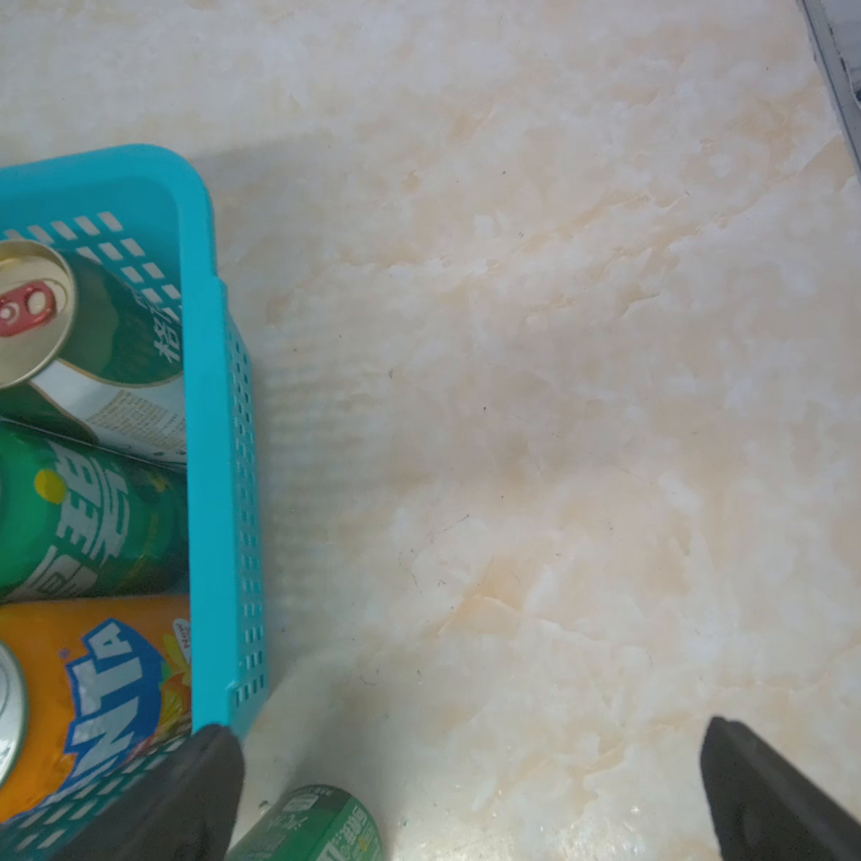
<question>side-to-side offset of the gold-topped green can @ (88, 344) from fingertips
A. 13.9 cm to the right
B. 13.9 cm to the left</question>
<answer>B. 13.9 cm to the left</answer>
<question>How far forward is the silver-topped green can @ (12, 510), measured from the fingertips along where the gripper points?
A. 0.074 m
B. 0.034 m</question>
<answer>A. 0.074 m</answer>
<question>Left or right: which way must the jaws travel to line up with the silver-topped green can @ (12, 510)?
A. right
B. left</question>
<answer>B. left</answer>
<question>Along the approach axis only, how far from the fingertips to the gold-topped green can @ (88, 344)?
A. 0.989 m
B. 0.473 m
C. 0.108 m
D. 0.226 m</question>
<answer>C. 0.108 m</answer>
